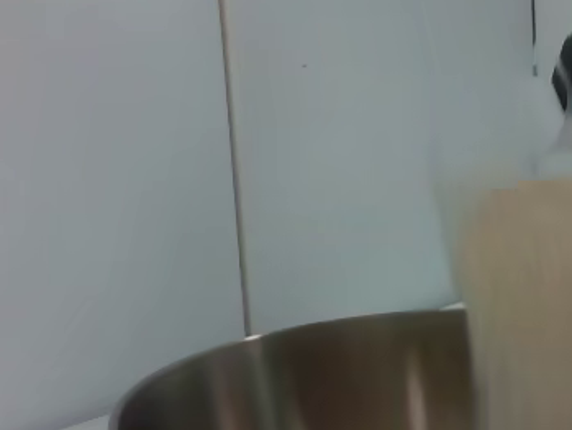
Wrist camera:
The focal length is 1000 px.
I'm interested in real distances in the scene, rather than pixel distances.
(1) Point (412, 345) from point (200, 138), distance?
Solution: 12.4 in
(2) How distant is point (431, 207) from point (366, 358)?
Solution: 18.9 in
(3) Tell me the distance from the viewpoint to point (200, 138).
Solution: 26.2 in
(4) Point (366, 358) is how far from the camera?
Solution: 15.0 in
